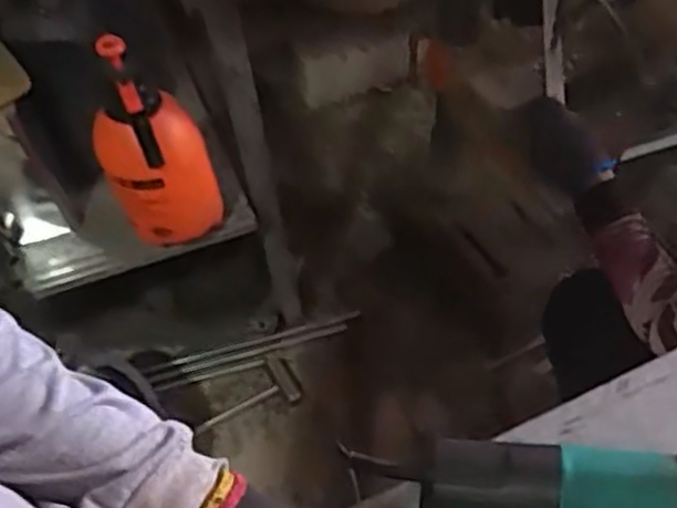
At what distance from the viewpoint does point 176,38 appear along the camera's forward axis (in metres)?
1.56

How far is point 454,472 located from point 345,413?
1.19 metres

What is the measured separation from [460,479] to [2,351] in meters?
0.28

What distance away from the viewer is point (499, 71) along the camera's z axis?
50.91 inches

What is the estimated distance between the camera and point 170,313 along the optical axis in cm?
167.2

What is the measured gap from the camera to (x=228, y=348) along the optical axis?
1.66 meters

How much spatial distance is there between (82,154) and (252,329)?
492 millimetres

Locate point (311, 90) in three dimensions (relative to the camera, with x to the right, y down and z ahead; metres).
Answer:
(-0.054, -0.407, 2.118)

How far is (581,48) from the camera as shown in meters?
1.28

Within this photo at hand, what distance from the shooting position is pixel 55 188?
4.243ft

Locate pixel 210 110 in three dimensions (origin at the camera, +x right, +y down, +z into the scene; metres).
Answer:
(-0.226, -0.259, 1.575)

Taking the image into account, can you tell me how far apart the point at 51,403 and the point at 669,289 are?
2.638ft

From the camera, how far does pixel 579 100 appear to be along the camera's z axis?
4.321ft

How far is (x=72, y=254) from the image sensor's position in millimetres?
1333

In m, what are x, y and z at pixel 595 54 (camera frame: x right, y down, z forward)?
(0.416, -0.316, 1.260)

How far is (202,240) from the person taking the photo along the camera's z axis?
1.34 meters

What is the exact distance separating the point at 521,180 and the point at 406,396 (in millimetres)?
562
